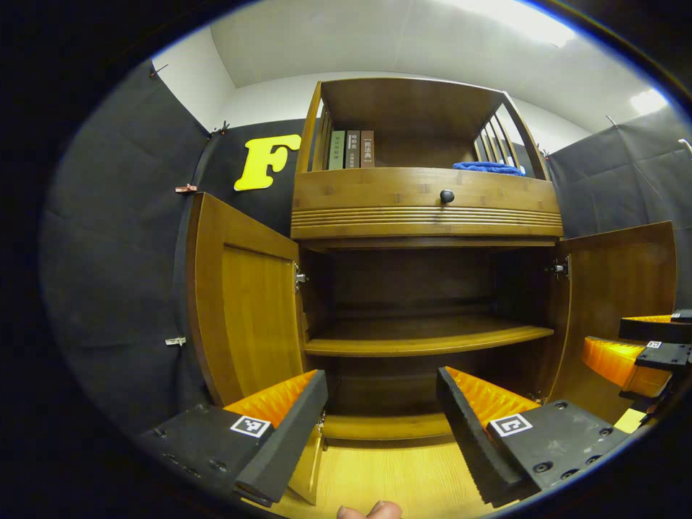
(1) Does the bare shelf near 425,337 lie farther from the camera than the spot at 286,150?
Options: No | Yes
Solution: No
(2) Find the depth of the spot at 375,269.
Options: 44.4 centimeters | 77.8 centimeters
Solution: 77.8 centimeters
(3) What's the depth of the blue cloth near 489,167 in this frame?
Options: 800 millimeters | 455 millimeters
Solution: 455 millimeters
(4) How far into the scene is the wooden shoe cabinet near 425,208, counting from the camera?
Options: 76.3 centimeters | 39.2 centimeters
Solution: 39.2 centimeters
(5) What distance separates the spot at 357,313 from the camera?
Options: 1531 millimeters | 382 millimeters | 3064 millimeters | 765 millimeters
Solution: 765 millimeters
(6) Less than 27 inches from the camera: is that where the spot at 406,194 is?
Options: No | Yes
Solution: Yes
